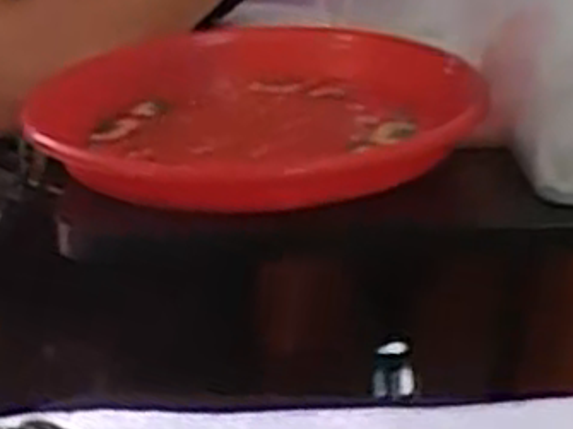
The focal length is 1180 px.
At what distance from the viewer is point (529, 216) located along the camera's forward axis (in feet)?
1.774

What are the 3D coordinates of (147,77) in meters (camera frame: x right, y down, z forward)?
(-0.081, -0.080, 0.688)

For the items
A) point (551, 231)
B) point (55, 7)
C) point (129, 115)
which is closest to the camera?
point (551, 231)

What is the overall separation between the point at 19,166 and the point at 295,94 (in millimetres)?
311

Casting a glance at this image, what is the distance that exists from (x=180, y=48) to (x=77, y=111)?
0.074 metres

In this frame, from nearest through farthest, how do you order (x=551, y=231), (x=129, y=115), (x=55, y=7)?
(x=551, y=231), (x=129, y=115), (x=55, y=7)

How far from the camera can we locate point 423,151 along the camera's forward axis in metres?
0.552

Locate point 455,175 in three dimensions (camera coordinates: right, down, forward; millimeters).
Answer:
(81, -19, 574)

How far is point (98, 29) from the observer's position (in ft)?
2.347

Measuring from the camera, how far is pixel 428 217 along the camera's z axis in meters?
0.549

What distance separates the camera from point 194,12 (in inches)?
30.34

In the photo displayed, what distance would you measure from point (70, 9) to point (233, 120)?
0.468 feet

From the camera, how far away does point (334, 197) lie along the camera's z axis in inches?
21.50

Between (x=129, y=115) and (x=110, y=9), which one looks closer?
(x=129, y=115)

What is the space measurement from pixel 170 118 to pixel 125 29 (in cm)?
8.3

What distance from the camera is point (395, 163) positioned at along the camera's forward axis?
21.47 inches

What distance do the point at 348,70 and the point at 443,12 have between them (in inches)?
8.04

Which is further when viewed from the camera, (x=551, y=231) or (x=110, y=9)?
(x=110, y=9)

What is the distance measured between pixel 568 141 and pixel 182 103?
0.226m

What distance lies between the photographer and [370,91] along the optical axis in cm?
67.7

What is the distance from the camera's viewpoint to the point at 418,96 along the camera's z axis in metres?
0.648

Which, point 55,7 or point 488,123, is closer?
point 488,123

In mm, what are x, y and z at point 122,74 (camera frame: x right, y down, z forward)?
(-97, -83, 691)
